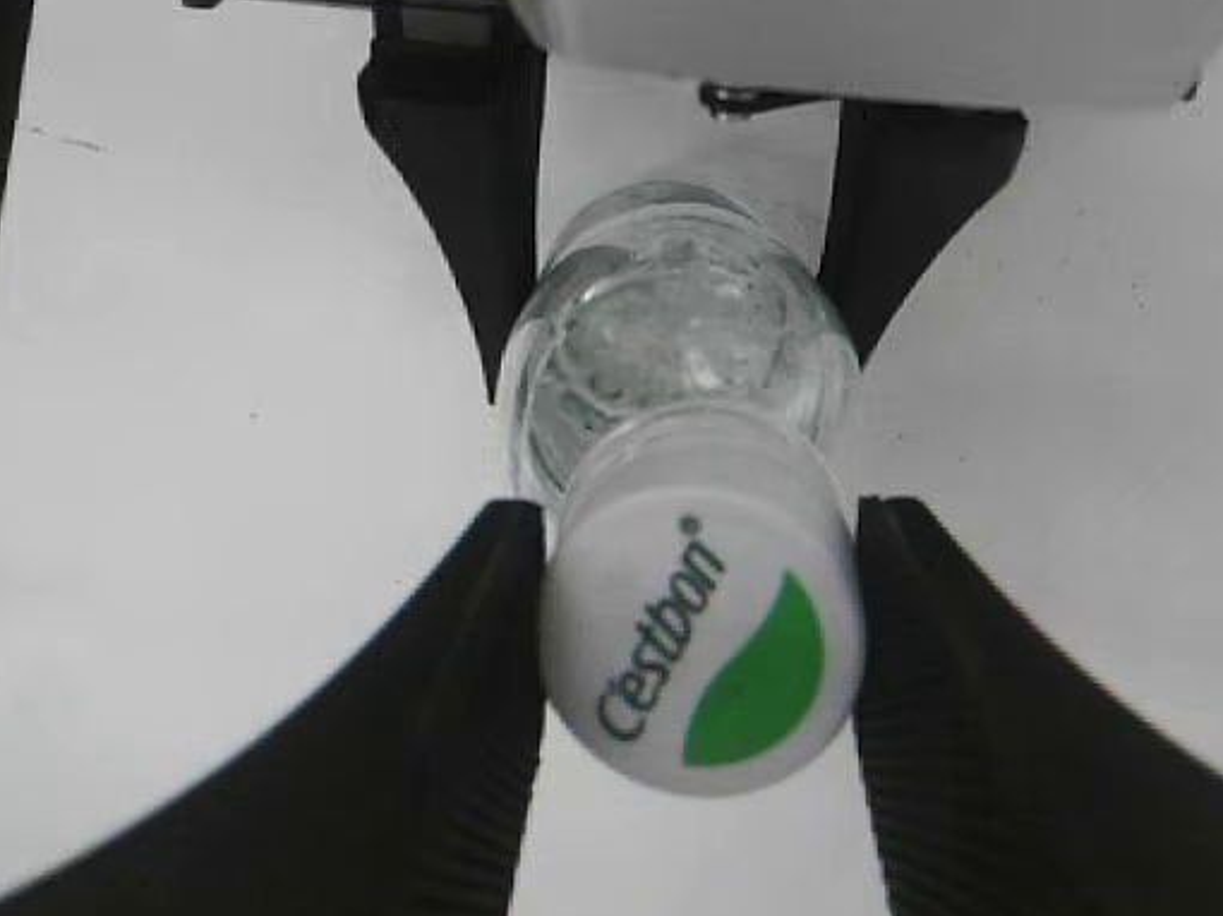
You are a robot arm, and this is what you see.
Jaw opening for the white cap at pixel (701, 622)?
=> approx. 2.9 centimetres
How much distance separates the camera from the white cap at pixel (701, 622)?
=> approx. 10.3 centimetres
